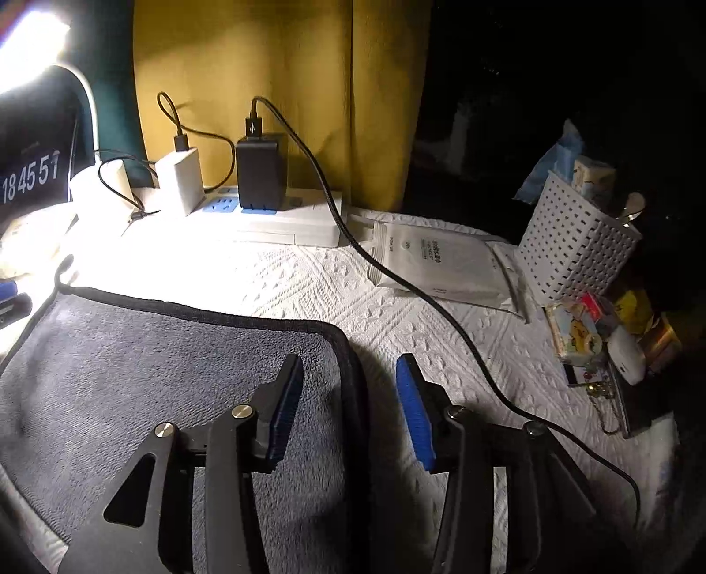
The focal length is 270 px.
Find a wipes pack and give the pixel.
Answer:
(441,265)

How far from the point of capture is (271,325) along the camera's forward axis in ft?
0.544

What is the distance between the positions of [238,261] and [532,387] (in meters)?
0.256

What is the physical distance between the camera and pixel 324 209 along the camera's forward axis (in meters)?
0.247

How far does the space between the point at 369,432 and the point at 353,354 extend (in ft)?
0.152

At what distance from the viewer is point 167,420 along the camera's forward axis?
10.9 centimetres

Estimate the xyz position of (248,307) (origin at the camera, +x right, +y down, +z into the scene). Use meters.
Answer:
(-0.072, 0.013, 0.185)

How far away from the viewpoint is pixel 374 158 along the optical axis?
9.91 inches

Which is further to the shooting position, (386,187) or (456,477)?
(386,187)

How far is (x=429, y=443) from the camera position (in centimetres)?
6.9

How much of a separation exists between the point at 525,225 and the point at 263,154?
0.304 meters

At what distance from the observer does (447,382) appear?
0.525ft

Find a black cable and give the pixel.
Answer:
(441, 309)

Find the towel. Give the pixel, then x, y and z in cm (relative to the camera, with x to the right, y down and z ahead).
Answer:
(146, 362), at (-12.8, 4.7, 13.2)

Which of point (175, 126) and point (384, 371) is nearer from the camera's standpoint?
point (384, 371)

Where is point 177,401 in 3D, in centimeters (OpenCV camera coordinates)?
(-9.5, 6.2, 11.9)

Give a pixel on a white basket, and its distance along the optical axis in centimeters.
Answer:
(574, 247), 17.7 centimeters

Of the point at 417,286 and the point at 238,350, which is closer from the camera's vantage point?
the point at 238,350

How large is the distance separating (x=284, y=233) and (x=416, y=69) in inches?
7.64

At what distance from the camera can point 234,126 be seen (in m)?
0.226

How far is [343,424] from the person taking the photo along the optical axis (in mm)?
122
